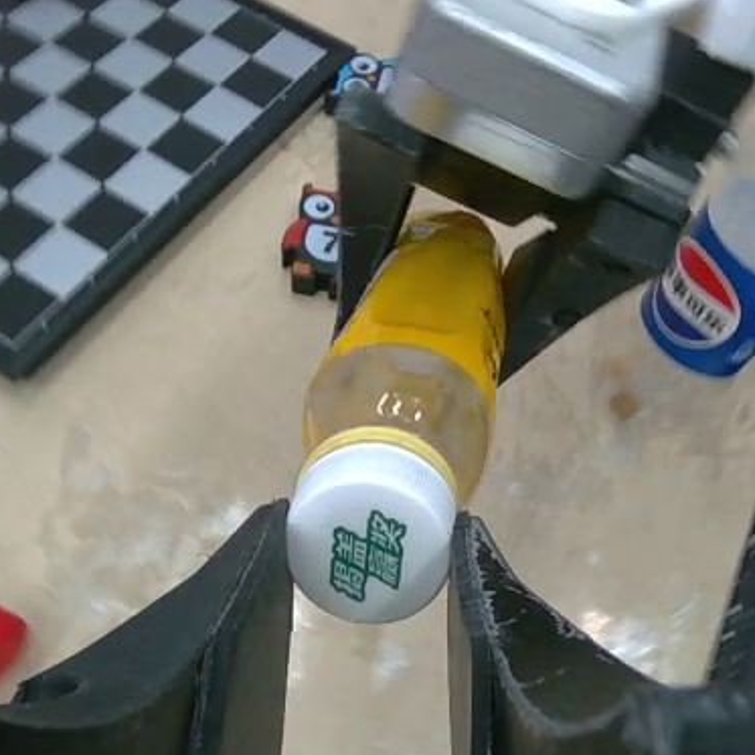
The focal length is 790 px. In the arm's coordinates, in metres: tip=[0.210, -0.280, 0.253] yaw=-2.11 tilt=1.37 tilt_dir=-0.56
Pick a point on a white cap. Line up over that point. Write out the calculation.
White cap: at (373, 511)
Spot straight below the gripper: (368, 525)
Gap right in the picture: about 0.001 m
Gap up in the picture: about -0.002 m
Picture right, in the arm's axes = (cos(yaw), sin(yaw)) = (cos(-2.11), sin(-2.11)) = (-0.513, -0.858)
Picture up, in the arm's axes = (-sin(yaw), cos(yaw)) = (0.858, -0.513)
Move = gap right * picture right + gap up * picture up = 0.001 * (-0.513, -0.858) + (-0.002) * (0.858, -0.513) = (-0.002, 0.000) m
Goal = tip + move = (0.210, -0.280) + (-0.002, 0.000) = (0.208, -0.280) m
Length of the move = sqrt((-0.002)^2 + 0.000^2) = 0.002 m
Already lined up (within 0.02 m)? 0.002 < 0.02, so yes
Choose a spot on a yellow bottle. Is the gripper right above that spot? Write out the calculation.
Yellow bottle: at (401, 399)
Spot straight below the gripper: (368, 525)
Gap right in the picture: about 0.007 m
Gap up in the picture: about 0.027 m
Picture right, in the arm's axes = (cos(yaw), sin(yaw)) = (cos(-2.11), sin(-2.11)) = (-0.513, -0.858)
Picture up, in the arm's axes = (-sin(yaw), cos(yaw)) = (0.858, -0.513)
Move = gap right * picture right + gap up * picture up = 0.007 * (-0.513, -0.858) + 0.027 * (0.858, -0.513) = (0.020, -0.020) m
Goal = tip + move = (0.210, -0.280) + (0.020, -0.020) = (0.230, -0.300) m
Length of the move = sqrt(0.020^2 + (-0.020)^2) = 0.028 m
Lined up (within 0.02 m)? 0.028 >= 0.02, so no
